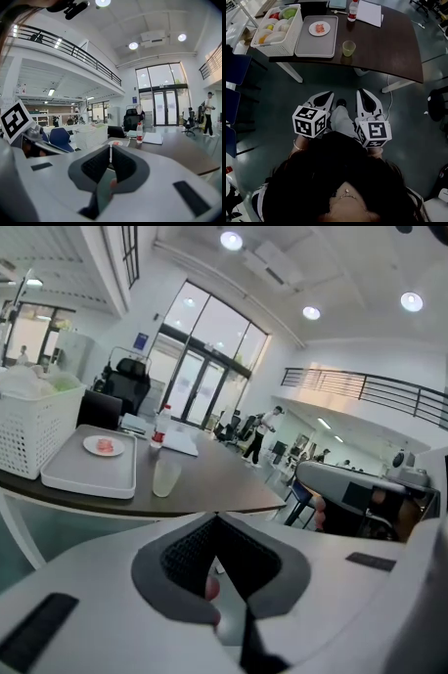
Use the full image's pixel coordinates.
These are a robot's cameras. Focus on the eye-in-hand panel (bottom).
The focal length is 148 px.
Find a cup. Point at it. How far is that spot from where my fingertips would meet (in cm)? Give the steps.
Where the fingertips would meet: pixel (224, 508), depth ≈ 11.0 cm
Cup: pixel (165, 477), depth ≈ 41.8 cm
Ahead = object depth - fingertip depth = 41.8 - 11.0 = 30.8 cm
Right of the fingertips ≈ -15.5 cm
Down from the fingertips ≈ 5.9 cm
Total distance = sqrt(ahead^2 + right^2 + down^2) = sqrt(30.8^2 + (-15.5)^2 + 5.9^2) = 35.0 cm
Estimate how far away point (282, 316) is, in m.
3.86
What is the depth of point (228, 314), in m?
3.97
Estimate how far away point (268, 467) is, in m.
4.38
